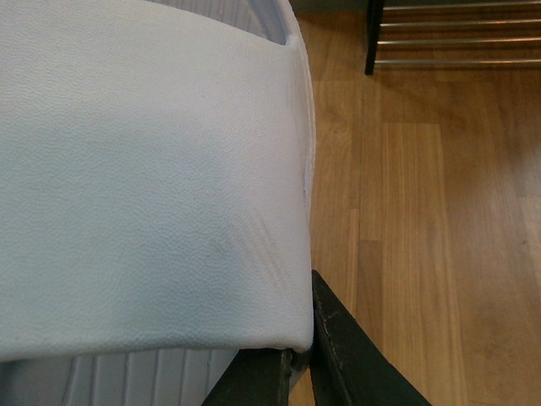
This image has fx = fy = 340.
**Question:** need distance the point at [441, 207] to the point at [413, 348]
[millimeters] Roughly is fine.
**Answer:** roughly 233 millimeters

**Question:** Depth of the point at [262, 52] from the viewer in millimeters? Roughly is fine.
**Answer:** roughly 85 millimeters

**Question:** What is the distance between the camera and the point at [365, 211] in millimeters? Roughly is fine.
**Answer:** roughly 565 millimeters

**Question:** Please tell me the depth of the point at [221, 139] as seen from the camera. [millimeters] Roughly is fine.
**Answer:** roughly 68 millimeters

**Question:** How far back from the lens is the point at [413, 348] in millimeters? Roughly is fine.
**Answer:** roughly 458 millimeters

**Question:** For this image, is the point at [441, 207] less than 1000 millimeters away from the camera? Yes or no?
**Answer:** yes

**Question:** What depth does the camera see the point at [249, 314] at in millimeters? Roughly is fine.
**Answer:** roughly 64 millimeters

